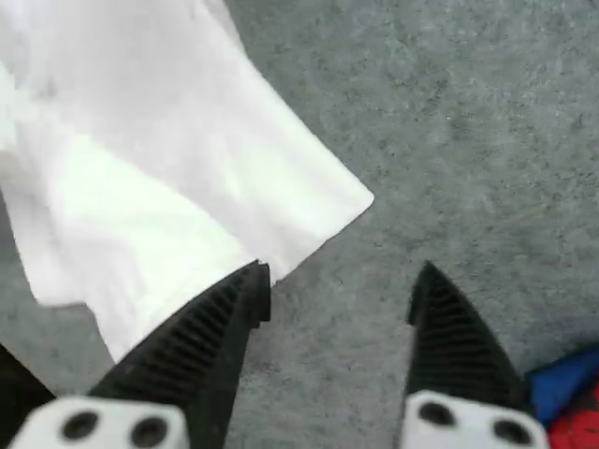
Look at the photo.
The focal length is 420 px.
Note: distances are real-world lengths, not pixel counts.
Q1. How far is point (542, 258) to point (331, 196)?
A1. ~11.4 centimetres

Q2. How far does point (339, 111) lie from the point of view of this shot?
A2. ~19.4 centimetres

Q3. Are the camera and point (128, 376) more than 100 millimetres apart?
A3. No

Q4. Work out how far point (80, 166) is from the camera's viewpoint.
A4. ~19.9 centimetres

